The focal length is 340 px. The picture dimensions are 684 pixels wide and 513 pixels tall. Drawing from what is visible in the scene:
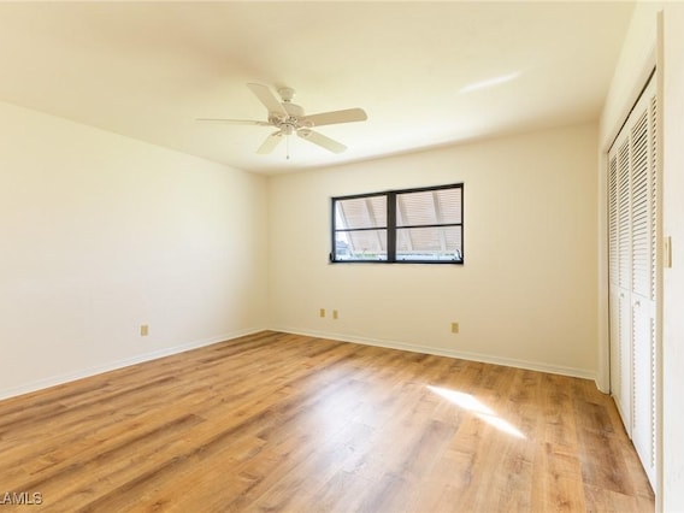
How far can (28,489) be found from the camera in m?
1.68

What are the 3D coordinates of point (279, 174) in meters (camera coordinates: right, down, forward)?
(-0.96, -1.28, 5.26)

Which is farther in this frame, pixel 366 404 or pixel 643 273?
pixel 366 404

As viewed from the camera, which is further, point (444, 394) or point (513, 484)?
point (444, 394)

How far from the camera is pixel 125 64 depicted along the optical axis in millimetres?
2249

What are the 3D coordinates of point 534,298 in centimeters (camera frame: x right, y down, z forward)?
(197, 43, 346)

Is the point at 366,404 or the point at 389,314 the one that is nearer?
the point at 366,404

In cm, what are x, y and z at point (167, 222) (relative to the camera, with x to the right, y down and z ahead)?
(-206, -41, 405)

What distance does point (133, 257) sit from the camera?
372 centimetres

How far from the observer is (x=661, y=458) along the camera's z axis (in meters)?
1.27

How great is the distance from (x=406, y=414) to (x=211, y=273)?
3.19 m

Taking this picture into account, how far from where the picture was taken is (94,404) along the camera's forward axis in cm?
267

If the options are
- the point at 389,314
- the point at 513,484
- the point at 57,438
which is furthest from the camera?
the point at 389,314

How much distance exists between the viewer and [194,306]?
14.2ft

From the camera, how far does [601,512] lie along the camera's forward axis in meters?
1.51

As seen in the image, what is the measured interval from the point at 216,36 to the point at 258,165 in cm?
282

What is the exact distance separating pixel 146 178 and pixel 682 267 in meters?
4.37

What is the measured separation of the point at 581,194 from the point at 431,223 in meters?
1.53

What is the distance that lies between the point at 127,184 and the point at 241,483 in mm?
3261

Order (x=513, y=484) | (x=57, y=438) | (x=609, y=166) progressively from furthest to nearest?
(x=609, y=166) → (x=57, y=438) → (x=513, y=484)

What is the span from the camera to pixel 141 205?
3.79m

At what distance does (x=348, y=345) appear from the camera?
4476mm

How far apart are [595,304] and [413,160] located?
2427mm
